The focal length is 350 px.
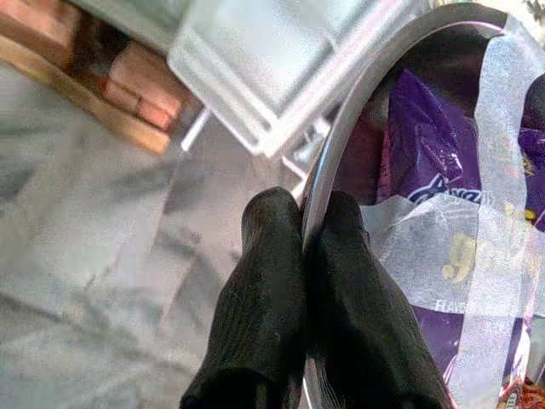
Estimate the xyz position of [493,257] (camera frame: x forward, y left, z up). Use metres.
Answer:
(0.113, -0.073, -0.018)

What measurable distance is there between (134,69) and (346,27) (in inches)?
23.90

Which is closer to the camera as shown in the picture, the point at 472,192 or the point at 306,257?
the point at 306,257

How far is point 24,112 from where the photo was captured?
919mm

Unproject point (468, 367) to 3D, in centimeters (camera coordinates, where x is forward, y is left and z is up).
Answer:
(11.1, -6.4, -5.3)

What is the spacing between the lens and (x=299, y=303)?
0.061 m

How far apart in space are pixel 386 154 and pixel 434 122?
0.019m

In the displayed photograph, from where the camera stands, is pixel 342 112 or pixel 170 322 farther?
pixel 170 322

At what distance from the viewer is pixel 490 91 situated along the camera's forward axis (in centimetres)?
12.0

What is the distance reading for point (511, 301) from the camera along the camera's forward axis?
0.116m

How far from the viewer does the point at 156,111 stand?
41.27 inches

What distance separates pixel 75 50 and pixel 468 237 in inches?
50.19

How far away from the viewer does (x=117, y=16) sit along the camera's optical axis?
992 mm

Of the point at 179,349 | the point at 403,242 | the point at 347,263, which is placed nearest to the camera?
the point at 347,263

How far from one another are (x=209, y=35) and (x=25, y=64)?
1.724 ft

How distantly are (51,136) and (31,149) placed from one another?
0.066m

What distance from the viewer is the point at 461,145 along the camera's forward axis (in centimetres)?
11.3

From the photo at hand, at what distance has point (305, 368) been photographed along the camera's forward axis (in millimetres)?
65

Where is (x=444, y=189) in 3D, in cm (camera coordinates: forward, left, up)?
(10.8, -5.4, 0.4)

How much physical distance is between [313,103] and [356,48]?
15.5 centimetres

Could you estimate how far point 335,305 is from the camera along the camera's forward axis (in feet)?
0.204

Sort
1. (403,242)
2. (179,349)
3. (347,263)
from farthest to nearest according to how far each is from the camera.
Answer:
(179,349), (403,242), (347,263)
